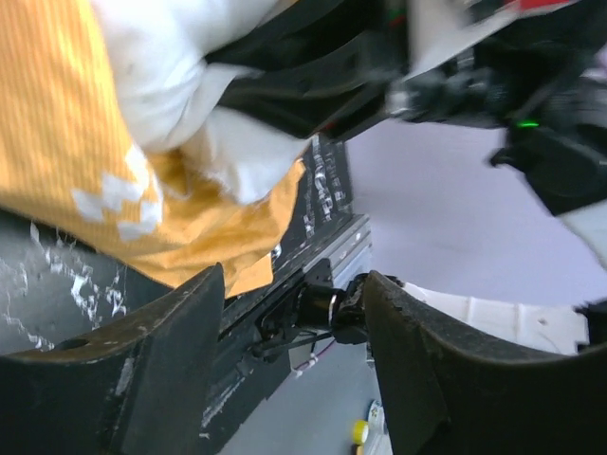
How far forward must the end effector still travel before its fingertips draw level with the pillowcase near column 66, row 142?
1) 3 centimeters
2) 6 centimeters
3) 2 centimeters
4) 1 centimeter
2
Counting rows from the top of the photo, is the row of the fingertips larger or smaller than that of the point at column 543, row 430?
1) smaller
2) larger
1
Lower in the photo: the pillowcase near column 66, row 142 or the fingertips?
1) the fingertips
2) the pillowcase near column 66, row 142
1
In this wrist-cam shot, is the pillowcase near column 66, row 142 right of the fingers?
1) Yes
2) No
2
